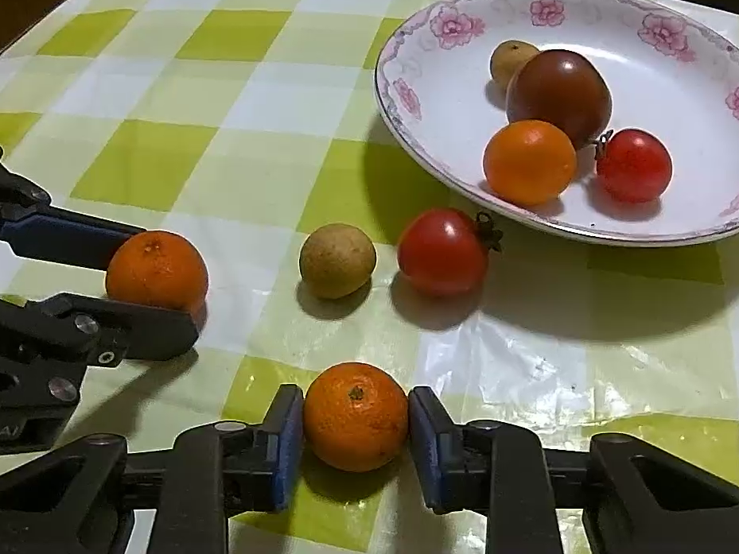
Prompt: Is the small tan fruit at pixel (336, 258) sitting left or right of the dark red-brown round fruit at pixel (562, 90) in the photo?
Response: Left

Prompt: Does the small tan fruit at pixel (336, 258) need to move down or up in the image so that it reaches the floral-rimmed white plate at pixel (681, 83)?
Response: Up

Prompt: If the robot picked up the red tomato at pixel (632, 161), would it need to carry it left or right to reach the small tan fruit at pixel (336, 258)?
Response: Left

